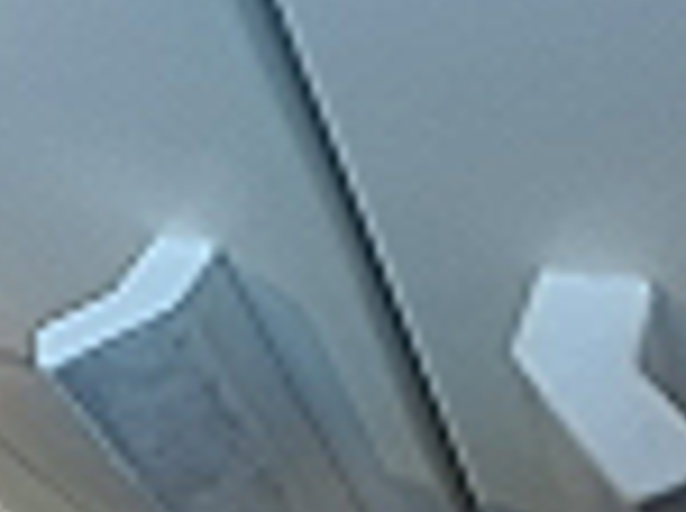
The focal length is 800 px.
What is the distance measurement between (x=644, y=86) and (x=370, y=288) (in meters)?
0.054

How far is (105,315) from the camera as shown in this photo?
0.122 meters

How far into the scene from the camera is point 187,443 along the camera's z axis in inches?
5.22

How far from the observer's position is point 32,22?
0.364 ft

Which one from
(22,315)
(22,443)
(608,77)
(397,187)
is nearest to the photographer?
(608,77)

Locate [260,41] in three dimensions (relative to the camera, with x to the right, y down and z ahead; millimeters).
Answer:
(-10, -26, 96)

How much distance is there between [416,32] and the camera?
0.277ft

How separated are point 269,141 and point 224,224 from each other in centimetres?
2.2

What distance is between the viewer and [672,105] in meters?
0.078

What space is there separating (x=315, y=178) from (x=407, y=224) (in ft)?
0.046

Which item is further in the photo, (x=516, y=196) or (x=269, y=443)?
(x=269, y=443)

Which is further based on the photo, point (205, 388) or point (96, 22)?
point (205, 388)

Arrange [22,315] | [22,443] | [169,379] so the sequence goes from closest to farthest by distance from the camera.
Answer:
[169,379] < [22,315] < [22,443]

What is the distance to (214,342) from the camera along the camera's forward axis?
128 mm

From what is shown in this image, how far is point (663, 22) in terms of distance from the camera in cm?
7.3

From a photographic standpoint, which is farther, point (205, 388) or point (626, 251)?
point (205, 388)

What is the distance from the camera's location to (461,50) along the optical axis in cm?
8.3

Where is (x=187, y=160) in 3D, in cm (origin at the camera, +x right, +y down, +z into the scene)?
(-2.3, -1.4, 11.7)

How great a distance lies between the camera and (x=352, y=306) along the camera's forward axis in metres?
0.124

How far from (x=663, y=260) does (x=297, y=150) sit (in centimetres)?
4.6

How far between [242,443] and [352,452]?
26 mm

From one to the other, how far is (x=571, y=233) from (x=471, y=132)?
0.017 meters

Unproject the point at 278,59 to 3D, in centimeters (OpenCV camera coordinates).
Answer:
(-0.8, -2.4, 9.8)
